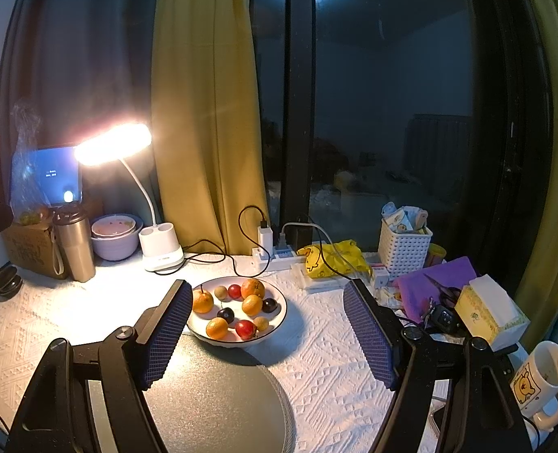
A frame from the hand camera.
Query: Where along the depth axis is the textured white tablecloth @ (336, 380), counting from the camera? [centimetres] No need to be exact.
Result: Approximately 29 centimetres.
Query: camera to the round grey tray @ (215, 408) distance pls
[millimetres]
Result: That's 243 millimetres.
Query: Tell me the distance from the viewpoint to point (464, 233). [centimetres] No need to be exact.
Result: About 79 centimetres.
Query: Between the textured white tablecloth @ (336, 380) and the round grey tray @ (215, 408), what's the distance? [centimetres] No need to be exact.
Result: Roughly 17 centimetres in a straight line.
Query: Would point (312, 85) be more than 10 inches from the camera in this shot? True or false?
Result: True
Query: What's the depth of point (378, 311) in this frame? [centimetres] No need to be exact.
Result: That's 9 centimetres.
